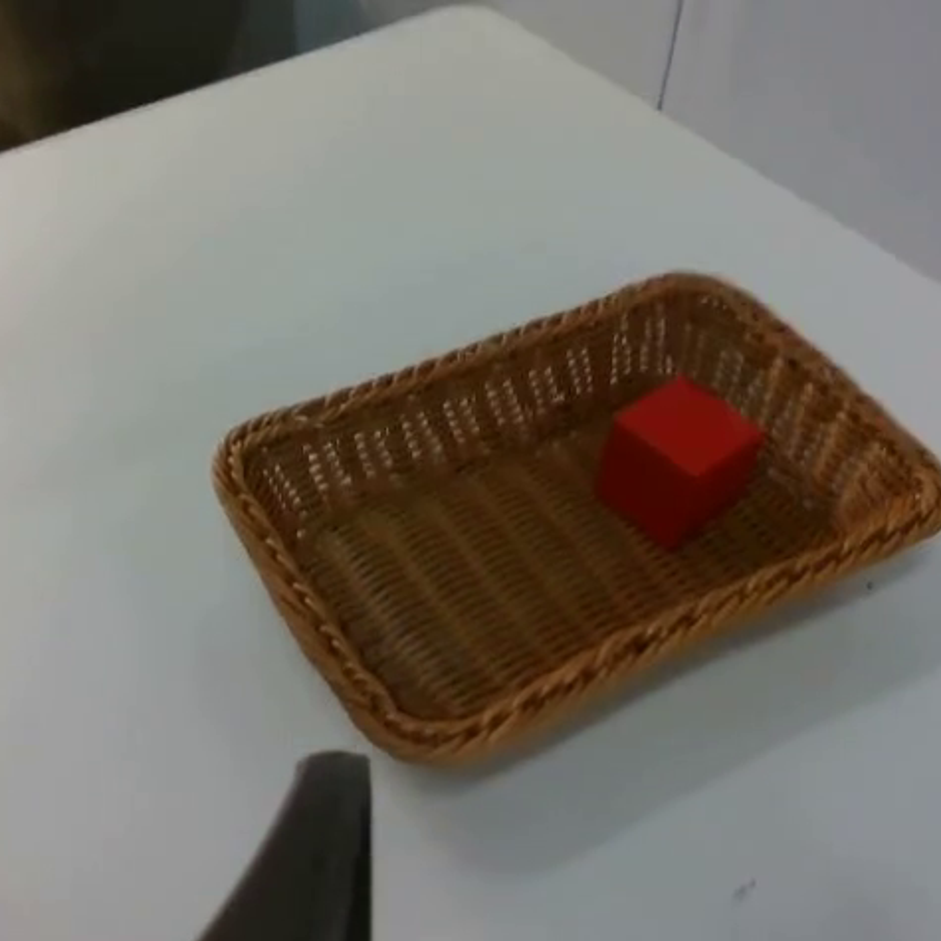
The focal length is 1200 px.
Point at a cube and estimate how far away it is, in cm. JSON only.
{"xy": [680, 458], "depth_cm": 53.6}
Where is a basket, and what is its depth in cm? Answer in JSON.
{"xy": [296, 593], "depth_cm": 49.2}
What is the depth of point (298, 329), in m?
0.703
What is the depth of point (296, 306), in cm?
71.9
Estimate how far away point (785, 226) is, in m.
0.776
